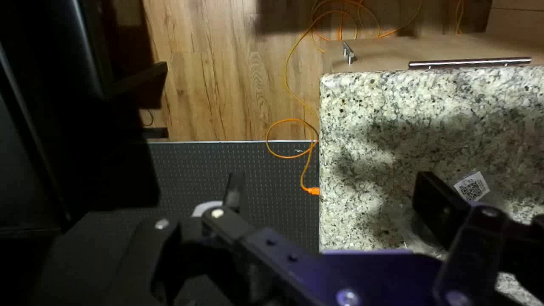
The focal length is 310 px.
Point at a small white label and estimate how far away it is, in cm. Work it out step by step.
Position in the image: (473, 188)
Opposite edges: (465, 177), (479, 199)
Span in pixels = √((479 - 465)² + (199 - 177)²) = 26 px
Actual span ≈ 4.8 cm
Distance from the camera = focal length × actual span / span in pixels = 310 × 4.8 / 26 = 57.2 cm
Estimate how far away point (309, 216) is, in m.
1.72
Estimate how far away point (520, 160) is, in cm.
53.7
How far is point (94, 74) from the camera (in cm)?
92.6
